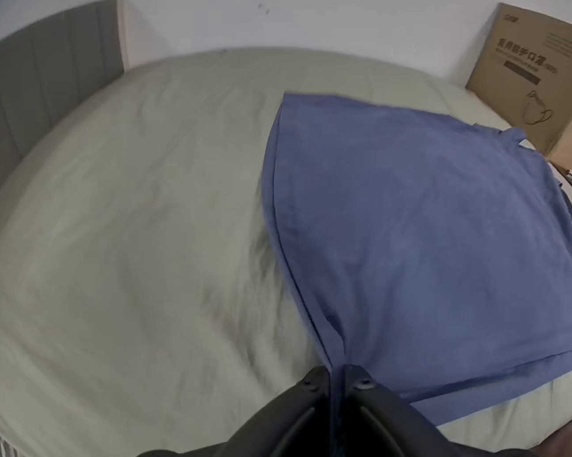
How far does the spot at pixel <356, 356> lie from the point of view of this shot?
a: 148 mm b: 101 mm
a
quick q: the spot at pixel <370, 66> farther from cam than the spot at pixel <245, 412>?
a: Yes b: No
a
Looking at this photo, is the spot at pixel <272, 385> or the spot at pixel <224, 282> farther from where the picture was taken?
a: the spot at pixel <272, 385> b: the spot at pixel <224, 282>
b
Is the spot at pixel <456, 356> nearer to the camera than the spot at pixel <358, 88>, or the other way round?
a: the spot at pixel <456, 356> b: the spot at pixel <358, 88>
a
Please determine how far apart the spot at pixel <370, 66> and the spot at pixel <358, 88> are.
a: 341 mm b: 163 mm c: 113 mm d: 236 mm
a
What's the as-the-crow-flies distance from the spot at pixel <224, 282> to the spot at pixel <356, 356>?
a: 111 mm b: 33 mm c: 61 mm
a
